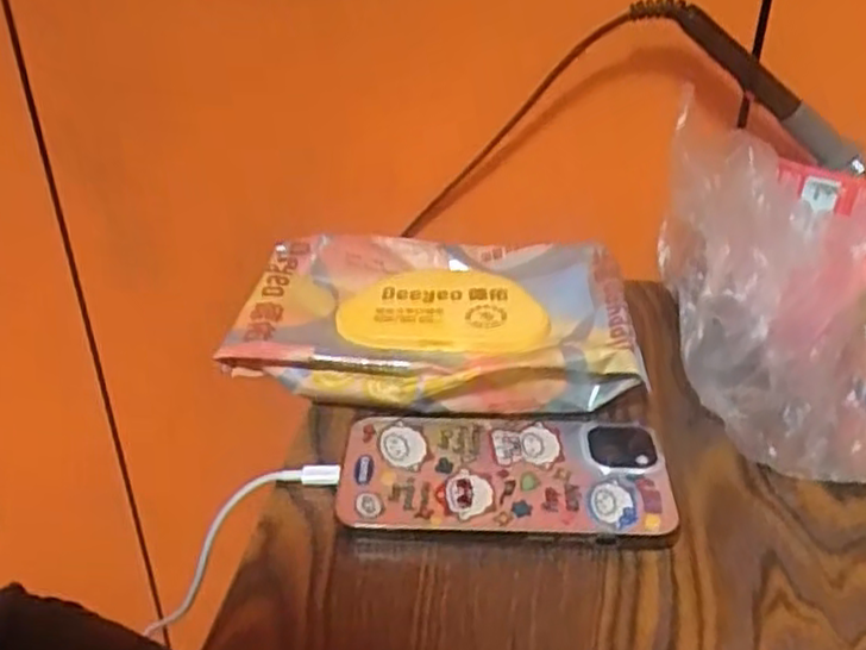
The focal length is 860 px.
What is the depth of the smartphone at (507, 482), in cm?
39.8
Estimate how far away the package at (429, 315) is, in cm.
47.5
